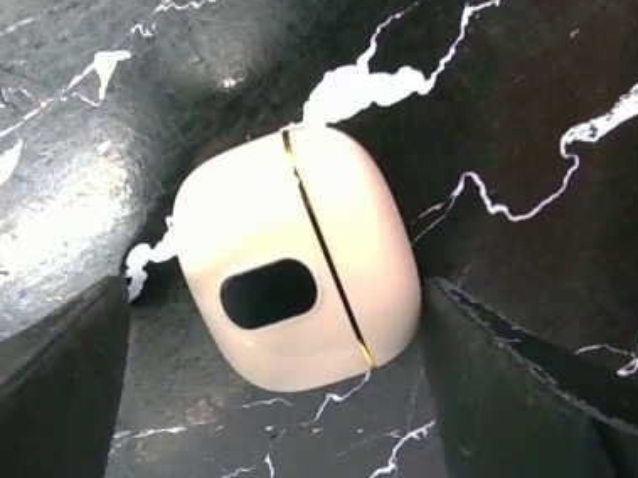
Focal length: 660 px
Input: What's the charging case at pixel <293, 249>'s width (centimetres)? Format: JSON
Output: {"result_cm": 4.4}
